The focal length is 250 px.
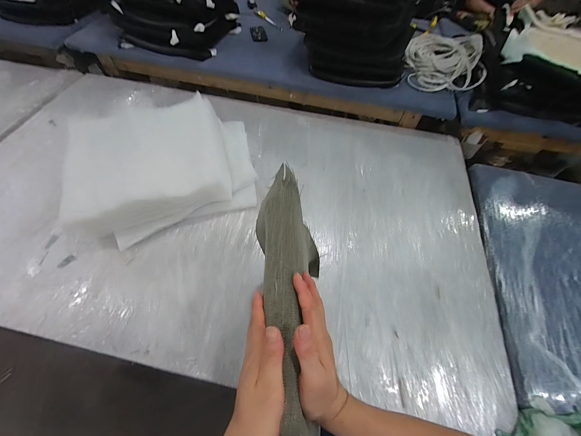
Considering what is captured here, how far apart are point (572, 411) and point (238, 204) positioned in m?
1.104

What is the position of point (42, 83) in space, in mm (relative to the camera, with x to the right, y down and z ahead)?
(-1269, -688, 1257)

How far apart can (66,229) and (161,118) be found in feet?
1.750

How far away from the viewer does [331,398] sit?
29.2 centimetres

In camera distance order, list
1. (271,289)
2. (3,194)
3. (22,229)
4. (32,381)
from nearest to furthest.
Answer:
1. (271,289)
2. (22,229)
3. (3,194)
4. (32,381)

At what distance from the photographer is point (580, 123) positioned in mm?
1077

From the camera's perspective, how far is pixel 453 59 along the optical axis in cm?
120.8

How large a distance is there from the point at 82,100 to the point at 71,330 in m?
1.106

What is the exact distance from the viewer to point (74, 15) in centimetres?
134.2

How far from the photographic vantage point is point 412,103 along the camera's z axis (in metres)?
1.127

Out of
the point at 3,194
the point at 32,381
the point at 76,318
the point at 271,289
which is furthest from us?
the point at 32,381

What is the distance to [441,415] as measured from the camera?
62.6cm

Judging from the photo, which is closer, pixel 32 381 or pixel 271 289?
pixel 271 289

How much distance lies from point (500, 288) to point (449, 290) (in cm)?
17.5

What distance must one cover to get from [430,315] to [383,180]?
21.29 inches

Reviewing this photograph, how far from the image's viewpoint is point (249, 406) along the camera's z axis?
0.838 ft

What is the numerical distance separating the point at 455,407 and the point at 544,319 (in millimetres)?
397

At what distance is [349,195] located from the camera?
0.969 metres

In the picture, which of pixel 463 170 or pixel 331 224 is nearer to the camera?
pixel 331 224

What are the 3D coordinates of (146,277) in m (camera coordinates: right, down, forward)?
(-0.460, 0.189, 0.783)

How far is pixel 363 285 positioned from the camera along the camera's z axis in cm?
79.5

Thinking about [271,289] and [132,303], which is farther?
[132,303]

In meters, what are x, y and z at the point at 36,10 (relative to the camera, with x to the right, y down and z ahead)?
(-1.303, -1.067, 1.262)
